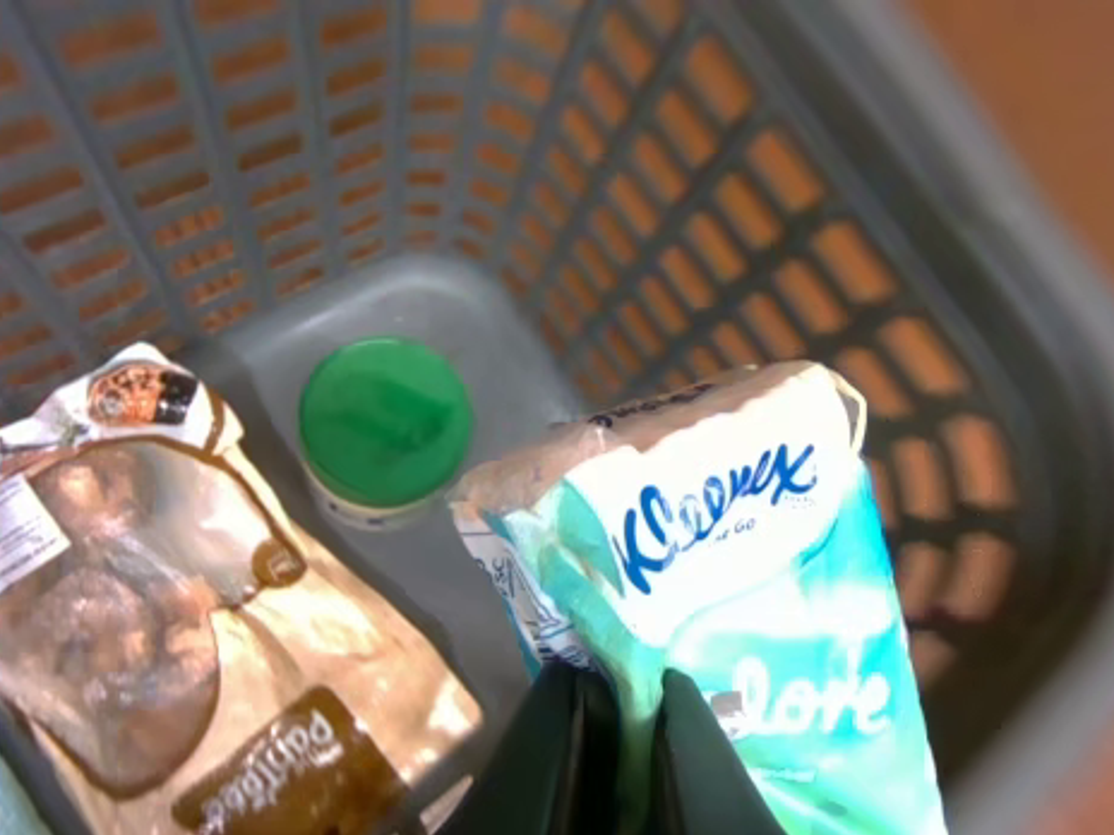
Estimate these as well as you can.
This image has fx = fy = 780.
The horizontal direction the grey basket seen at x=625, y=193 must move in the image to reach the green ribbed lid seen at x=385, y=411 is left.
Vertical direction in the photo, the grey basket seen at x=625, y=193 to the green ribbed lid seen at x=385, y=411: down.
